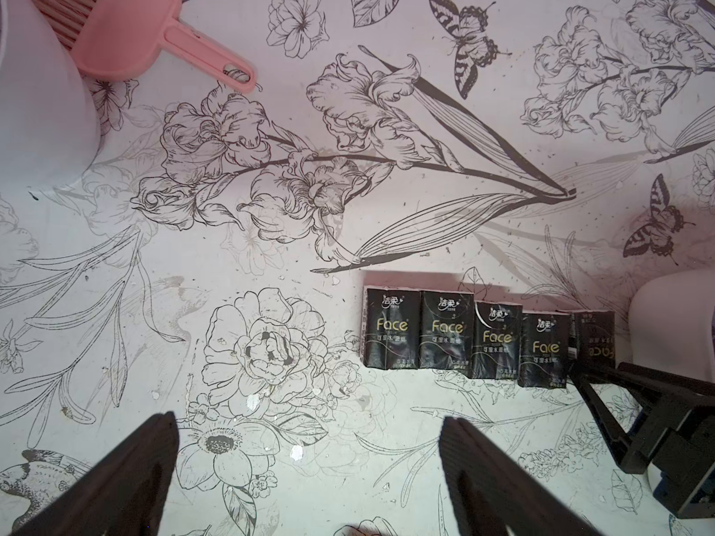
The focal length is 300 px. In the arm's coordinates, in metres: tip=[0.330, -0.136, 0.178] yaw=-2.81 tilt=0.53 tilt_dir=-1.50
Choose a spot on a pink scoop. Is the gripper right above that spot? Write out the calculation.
Pink scoop: at (129, 28)
Spot straight below the gripper: (285, 335)
Error right in the picture ≈ -0.124 m
Error up in the picture ≈ 0.235 m
Picture right, in the arm's axes = (cos(yaw), sin(yaw)) = (cos(-2.81), sin(-2.81)) = (-0.946, -0.326)
Picture up, in the arm's axes = (-sin(yaw), cos(yaw)) = (0.326, -0.946)
Move = error right * picture right + error up * picture up = -0.124 * (-0.946, -0.326) + 0.235 * (0.326, -0.946) = (0.194, -0.182) m
Target = tip + move = (0.330, -0.136) + (0.194, -0.182) = (0.524, -0.318) m
Distance to move = sqrt(0.194^2 + (-0.182)^2) = 0.266 m
Lined up (within 0.02 m)? 0.266 >= 0.02, so no
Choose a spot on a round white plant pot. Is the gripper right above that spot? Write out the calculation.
Round white plant pot: at (25, 136)
Spot straight below the gripper: (285, 335)
Error right in the picture ≈ -0.145 m
Error up in the picture ≈ 0.120 m
Picture right, in the arm's axes = (cos(yaw), sin(yaw)) = (cos(-2.81), sin(-2.81)) = (-0.946, -0.326)
Picture up, in the arm's axes = (-sin(yaw), cos(yaw)) = (0.326, -0.946)
Move = error right * picture right + error up * picture up = -0.145 * (-0.946, -0.326) + 0.120 * (0.326, -0.946) = (0.176, -0.066) m
Target = tip + move = (0.330, -0.136) + (0.176, -0.066) = (0.506, -0.202) m
Distance to move = sqrt(0.176^2 + (-0.066)^2) = 0.188 m
Lined up (within 0.02 m)? 0.188 >= 0.02, so no
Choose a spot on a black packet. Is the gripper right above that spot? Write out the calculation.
Black packet: at (445, 307)
Spot straight below the gripper: (285, 335)
Error right in the picture ≈ 0.133 m
Error up in the picture ≈ 0.021 m
Picture right, in the arm's axes = (cos(yaw), sin(yaw)) = (cos(-2.81), sin(-2.81)) = (-0.946, -0.326)
Picture up, in the arm's axes = (-sin(yaw), cos(yaw)) = (0.326, -0.946)
Move = error right * picture right + error up * picture up = 0.133 * (-0.946, -0.326) + 0.021 * (0.326, -0.946) = (-0.119, -0.063) m
Target = tip + move = (0.330, -0.136) + (-0.119, -0.063) = (0.211, -0.199) m
Distance to move = sqrt((-0.119)^2 + (-0.063)^2) = 0.135 m
Lined up (within 0.02 m)? 0.135 >= 0.02, so no
